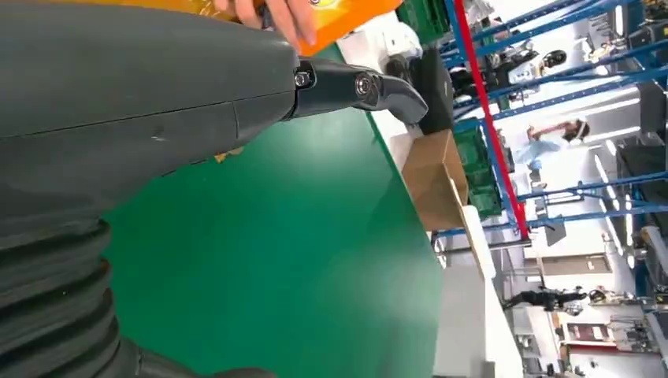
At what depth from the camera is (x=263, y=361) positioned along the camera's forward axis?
384 mm

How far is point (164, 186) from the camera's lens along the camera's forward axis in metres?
0.335
